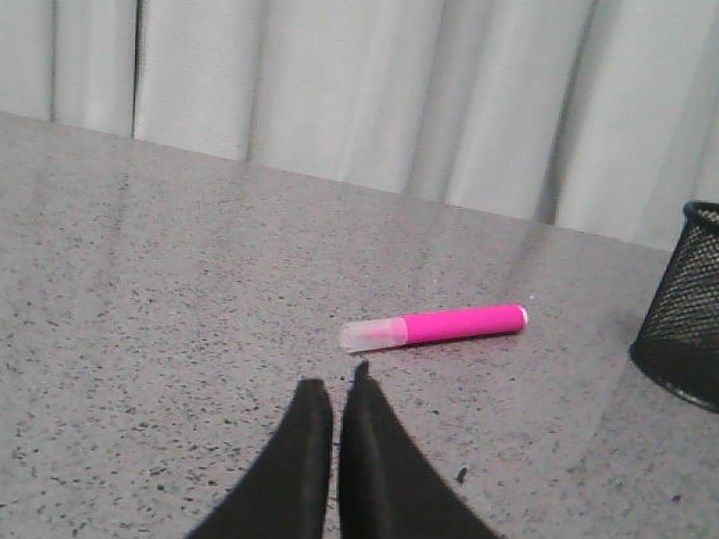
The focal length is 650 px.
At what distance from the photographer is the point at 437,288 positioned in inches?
17.25

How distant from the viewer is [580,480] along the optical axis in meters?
0.284

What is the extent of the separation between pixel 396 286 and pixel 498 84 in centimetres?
25.8

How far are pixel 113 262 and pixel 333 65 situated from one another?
308 millimetres

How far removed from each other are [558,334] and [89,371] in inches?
10.90

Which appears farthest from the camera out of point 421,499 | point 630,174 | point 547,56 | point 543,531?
point 630,174

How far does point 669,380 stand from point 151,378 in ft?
0.926

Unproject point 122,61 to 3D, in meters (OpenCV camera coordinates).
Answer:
(-0.204, -0.179, 0.553)

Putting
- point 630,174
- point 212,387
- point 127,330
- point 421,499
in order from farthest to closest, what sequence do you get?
point 630,174 → point 127,330 → point 212,387 → point 421,499

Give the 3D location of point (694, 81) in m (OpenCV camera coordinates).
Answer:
(0.299, -0.168, 0.590)

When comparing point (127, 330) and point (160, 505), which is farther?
point (127, 330)

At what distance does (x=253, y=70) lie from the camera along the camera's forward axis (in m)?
0.581

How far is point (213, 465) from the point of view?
23.7cm

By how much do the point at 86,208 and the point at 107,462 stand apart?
0.240 meters

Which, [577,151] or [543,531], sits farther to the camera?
[577,151]

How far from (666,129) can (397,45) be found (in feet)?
0.860

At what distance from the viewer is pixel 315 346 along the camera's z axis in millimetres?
332

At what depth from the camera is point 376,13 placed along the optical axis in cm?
54.5

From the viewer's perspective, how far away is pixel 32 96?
56.3cm

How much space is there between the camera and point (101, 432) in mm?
238

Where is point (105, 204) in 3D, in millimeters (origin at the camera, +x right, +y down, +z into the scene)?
(-171, -44, 435)

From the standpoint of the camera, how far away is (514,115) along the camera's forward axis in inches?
23.57

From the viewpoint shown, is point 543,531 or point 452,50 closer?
point 543,531
